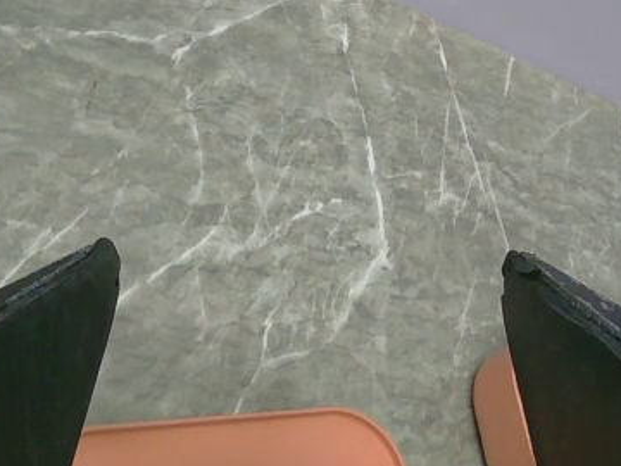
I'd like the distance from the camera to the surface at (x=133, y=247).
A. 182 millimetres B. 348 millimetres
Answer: B
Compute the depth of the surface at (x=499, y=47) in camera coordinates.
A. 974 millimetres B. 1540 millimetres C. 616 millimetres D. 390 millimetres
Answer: C
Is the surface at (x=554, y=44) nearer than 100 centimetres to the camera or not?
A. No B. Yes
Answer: B
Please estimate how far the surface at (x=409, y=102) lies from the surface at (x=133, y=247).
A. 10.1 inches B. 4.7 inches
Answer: A
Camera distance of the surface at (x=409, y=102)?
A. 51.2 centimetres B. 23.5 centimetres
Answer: A
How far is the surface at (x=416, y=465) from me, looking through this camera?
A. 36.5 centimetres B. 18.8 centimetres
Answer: A
